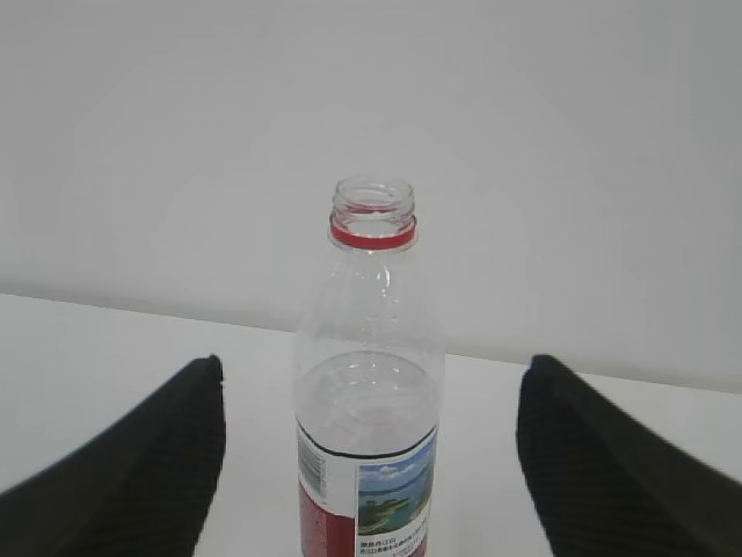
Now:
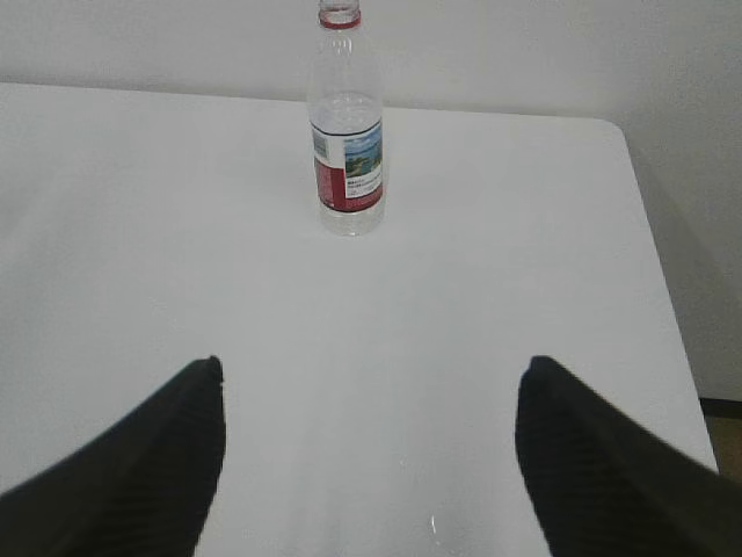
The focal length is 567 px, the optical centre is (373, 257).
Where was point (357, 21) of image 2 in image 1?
[407, 236]
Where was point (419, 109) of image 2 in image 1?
[473, 364]
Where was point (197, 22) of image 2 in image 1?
[165, 227]
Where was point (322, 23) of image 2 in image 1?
[337, 235]
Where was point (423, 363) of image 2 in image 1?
out of view
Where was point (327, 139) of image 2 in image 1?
[325, 460]
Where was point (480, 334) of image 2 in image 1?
out of view
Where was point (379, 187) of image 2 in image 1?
[422, 542]
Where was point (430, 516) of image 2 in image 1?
out of view
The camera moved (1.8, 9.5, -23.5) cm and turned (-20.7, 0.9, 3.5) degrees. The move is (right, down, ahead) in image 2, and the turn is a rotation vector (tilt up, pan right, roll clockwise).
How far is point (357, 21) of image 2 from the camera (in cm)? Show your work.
In image 1: (407, 236)
Lens distortion: small
With the camera's turn undone = (407, 236) rotated by (20.7, -0.9, -3.5) degrees = (392, 17)
Disparity in x = 392 - 357 = 35 px
Pixels from centre = 392 - 373 = 19 px
Depth = (focal length · move right - pixels from centre · move ahead) / disparity = (567 · 1.8 - 19 · (-23.5)) / 35 = (1020.6 - (-446.5)) / 35 = 1467.1 / 35 = 41.9 cm
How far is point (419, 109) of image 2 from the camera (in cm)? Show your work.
In image 1: (473, 364)
Lens distortion: small
With the camera's turn undone = (473, 364) rotated by (20.7, -0.9, -3.5) degrees = (464, 151)
Disparity in x = 464 - 419 = 45 px
Pixels from centre = 464 - 373 = 91 px
Depth = (focal length · move right - pixels from centre · move ahead) / disparity = (567 · 1.8 - 91 · (-23.5)) / 45 = (1020.6 - (-2138.5)) / 45 = 3159.1 / 45 = 70.2 cm
